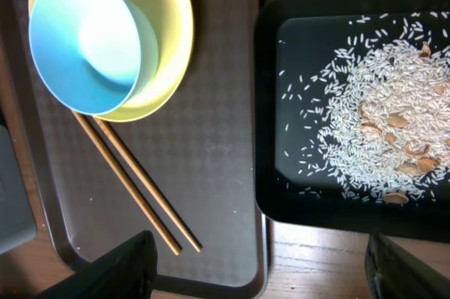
To center on the yellow plate near x=175, y=54, the arm must translate left.
The hand-frame displacement from the fingertips to the light blue bowl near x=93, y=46 is 6.9 inches left, 1.8 inches up and 9.7 inches forward.
Seen from the wrist camera, the black tray near x=305, y=28 sits off the gripper axis vertically, at 2.5 inches up.
The distance from the fingertips to the brown tray near x=190, y=142 is 8.9 inches.
The arm's lateral step to align the jaws with the black tray near x=305, y=28 is 1.6 inches right.
